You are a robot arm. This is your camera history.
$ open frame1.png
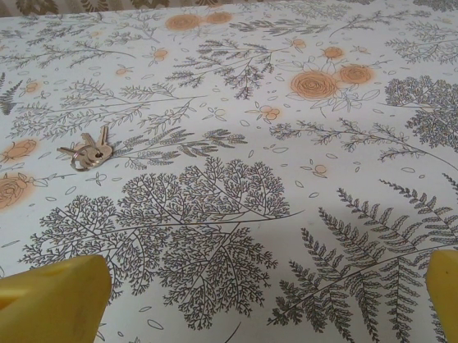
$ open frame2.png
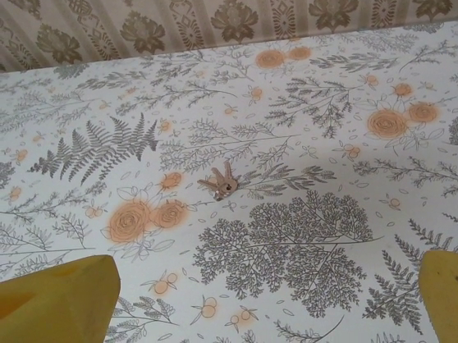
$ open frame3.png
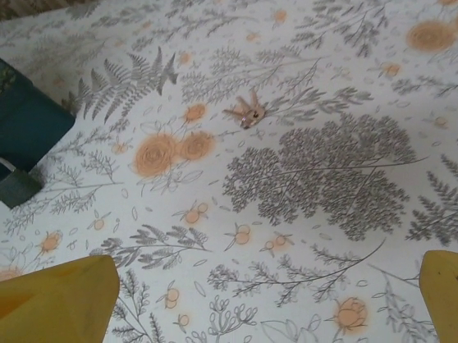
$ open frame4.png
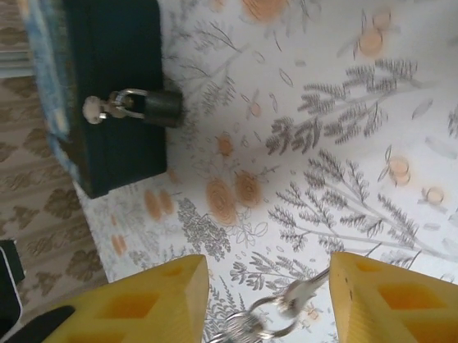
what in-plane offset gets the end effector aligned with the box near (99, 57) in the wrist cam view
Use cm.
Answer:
12.6 left; 3.0 up
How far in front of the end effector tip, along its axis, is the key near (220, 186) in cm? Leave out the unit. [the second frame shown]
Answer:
20.3
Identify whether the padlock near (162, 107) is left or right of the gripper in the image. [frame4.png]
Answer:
left
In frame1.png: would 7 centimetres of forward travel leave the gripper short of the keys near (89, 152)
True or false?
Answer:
True
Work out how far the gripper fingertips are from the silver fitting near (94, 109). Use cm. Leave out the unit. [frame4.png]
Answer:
21.7
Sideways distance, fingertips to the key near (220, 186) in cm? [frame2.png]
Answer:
4.4 left
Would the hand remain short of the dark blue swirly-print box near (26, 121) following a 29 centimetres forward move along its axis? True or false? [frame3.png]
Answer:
False
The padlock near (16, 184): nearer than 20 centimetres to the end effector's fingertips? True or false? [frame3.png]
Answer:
False
